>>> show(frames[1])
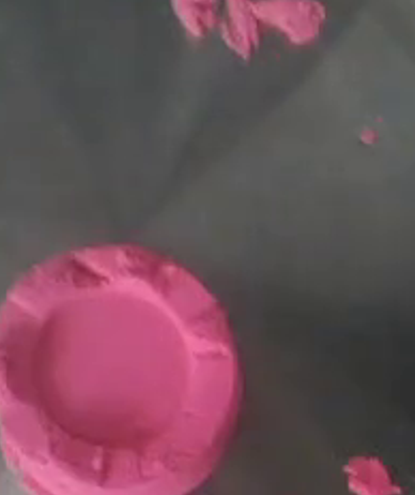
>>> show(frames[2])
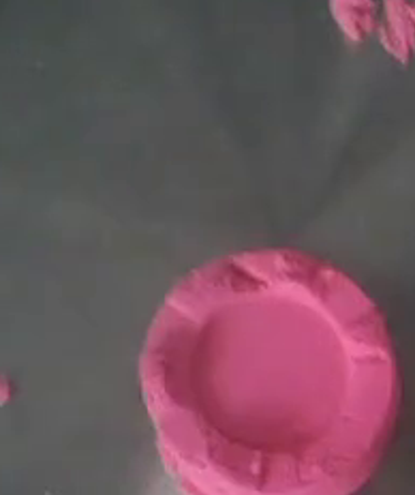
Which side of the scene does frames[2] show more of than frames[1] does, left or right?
left

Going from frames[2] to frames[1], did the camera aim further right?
yes

